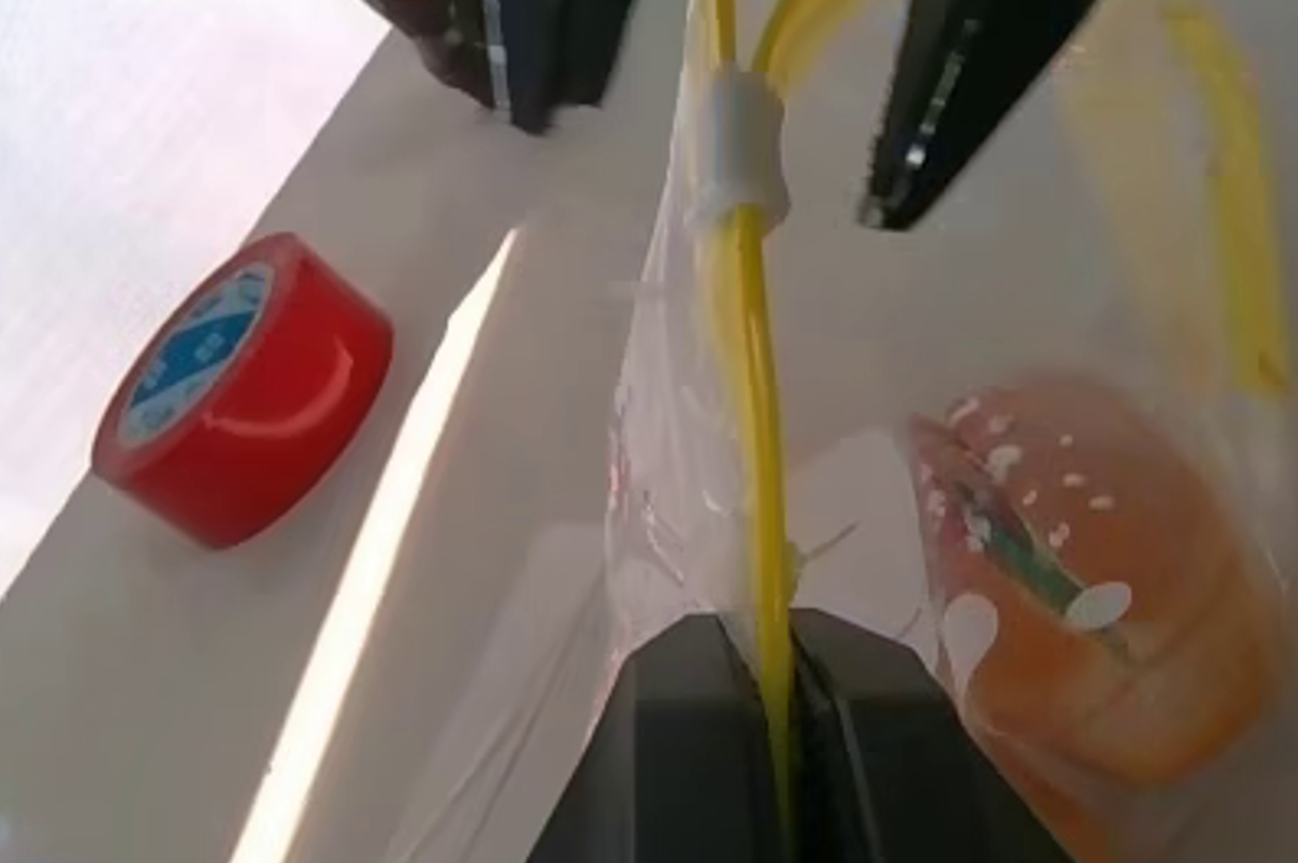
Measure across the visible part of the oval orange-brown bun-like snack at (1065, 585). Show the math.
Real span: about 4.0 cm
Edges: (943, 610), (1251, 549)
Span in pixels = sqrt((1251 - 943)^2 + (610 - 549)^2) = 314 px
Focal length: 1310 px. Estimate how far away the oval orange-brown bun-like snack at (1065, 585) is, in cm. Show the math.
Depth = focal length * real span / span in pixels = 1310 * 4.0 / 314 = 16.7 cm
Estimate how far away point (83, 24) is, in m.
0.81
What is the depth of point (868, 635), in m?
0.09
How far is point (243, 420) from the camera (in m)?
0.44
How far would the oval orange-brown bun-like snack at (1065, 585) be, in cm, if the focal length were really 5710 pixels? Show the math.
Depth = focal length * real span / span in pixels = 5710 * 4.0 / 314 = 72.7 cm
